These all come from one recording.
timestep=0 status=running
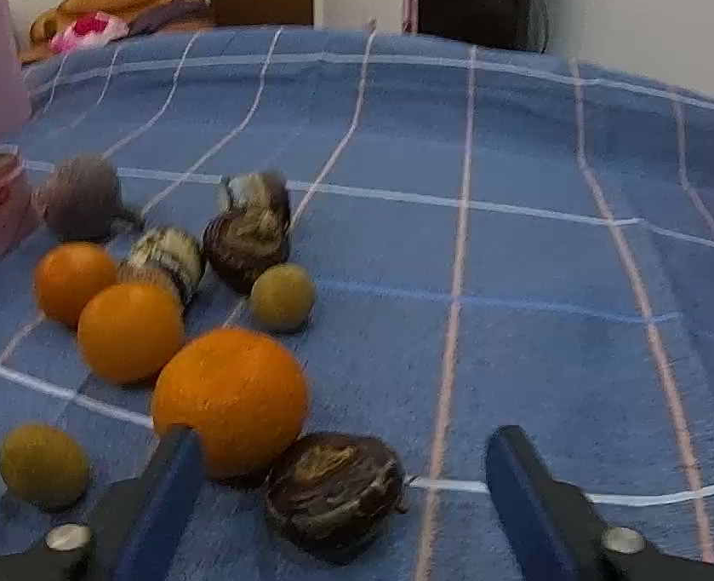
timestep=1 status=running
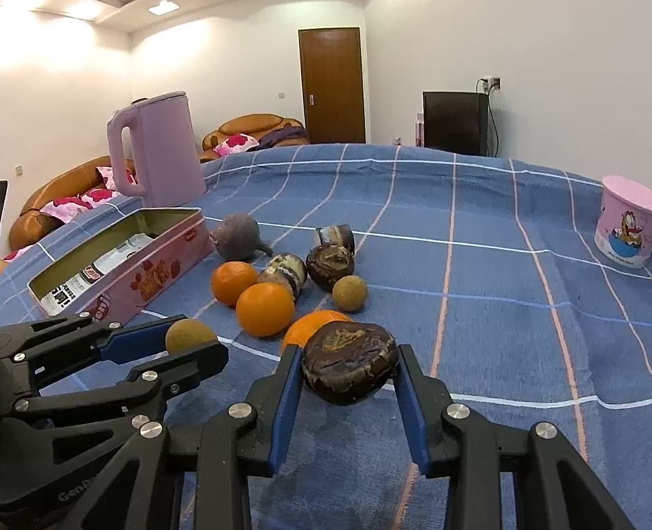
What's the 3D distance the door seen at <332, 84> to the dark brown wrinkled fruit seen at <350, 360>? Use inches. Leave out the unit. 180.2
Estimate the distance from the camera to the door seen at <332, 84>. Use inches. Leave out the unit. 151.0
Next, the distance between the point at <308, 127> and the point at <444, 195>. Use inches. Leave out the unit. 165.1
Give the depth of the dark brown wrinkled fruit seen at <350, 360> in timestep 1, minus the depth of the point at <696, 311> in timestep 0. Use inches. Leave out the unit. -4.6
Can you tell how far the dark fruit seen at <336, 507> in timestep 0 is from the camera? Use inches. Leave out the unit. 4.6
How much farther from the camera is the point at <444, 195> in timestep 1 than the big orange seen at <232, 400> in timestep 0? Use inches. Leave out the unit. 10.0
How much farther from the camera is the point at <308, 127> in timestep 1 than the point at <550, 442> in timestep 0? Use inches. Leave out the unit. 155.1
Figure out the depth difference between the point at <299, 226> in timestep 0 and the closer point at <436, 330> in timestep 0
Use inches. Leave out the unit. 2.6
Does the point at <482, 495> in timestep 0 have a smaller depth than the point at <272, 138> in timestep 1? yep
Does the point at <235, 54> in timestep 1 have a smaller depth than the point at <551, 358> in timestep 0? nope
